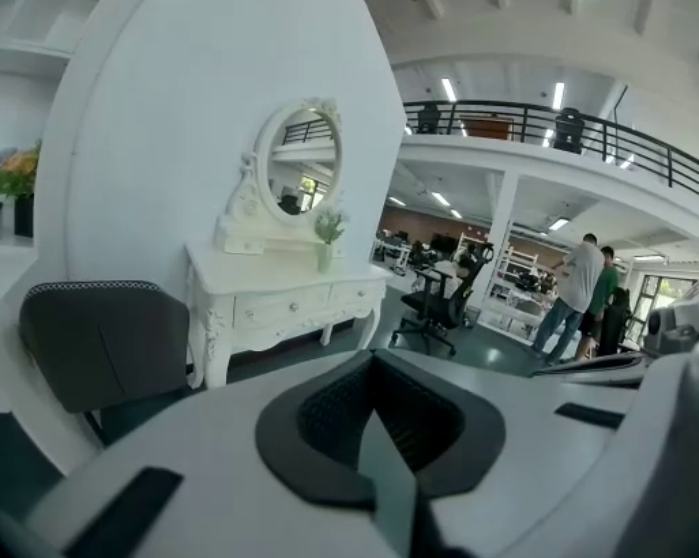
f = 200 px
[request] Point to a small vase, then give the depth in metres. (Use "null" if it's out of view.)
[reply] [327, 242], 0.838m
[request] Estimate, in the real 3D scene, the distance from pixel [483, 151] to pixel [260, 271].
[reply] about 3.448m
